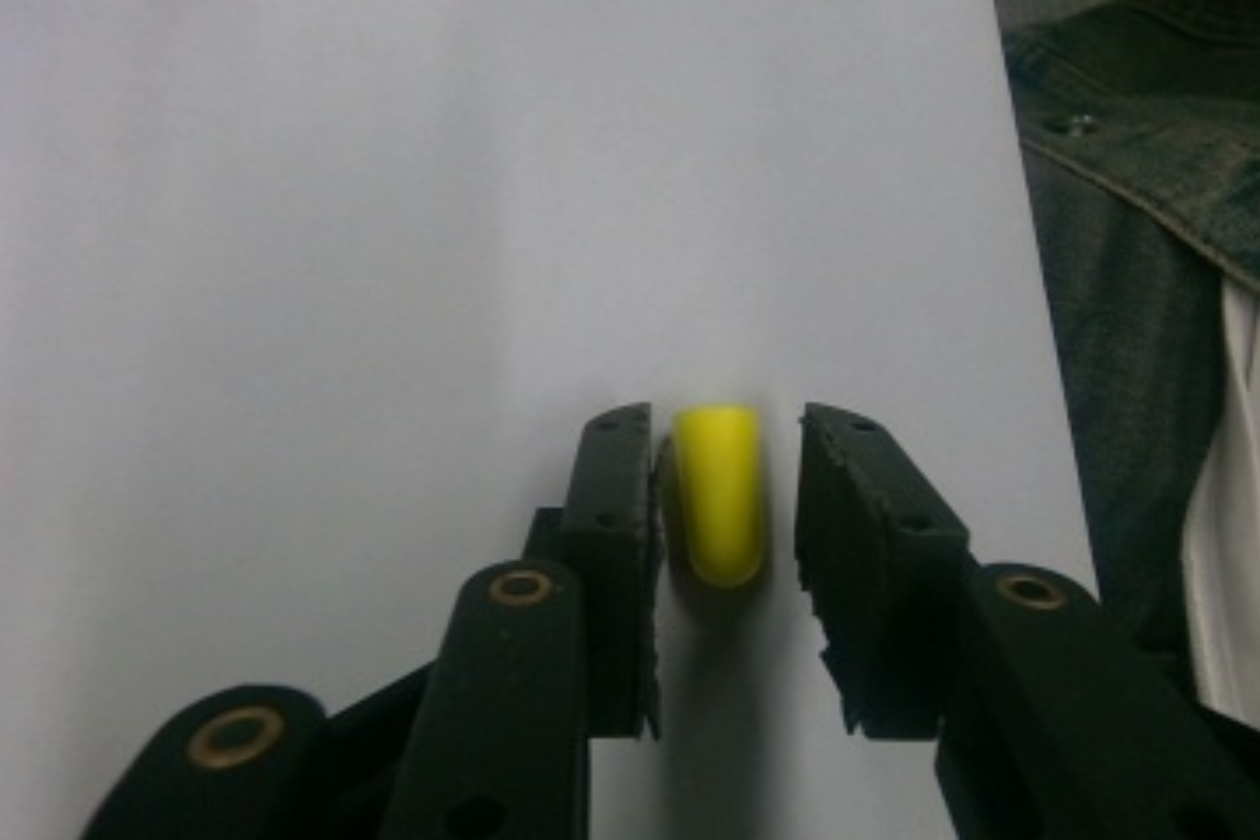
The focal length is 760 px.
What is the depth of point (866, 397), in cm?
12.3
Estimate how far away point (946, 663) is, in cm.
7.3
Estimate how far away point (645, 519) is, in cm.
7.5
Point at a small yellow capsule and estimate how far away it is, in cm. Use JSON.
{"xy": [715, 428], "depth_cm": 10.6}
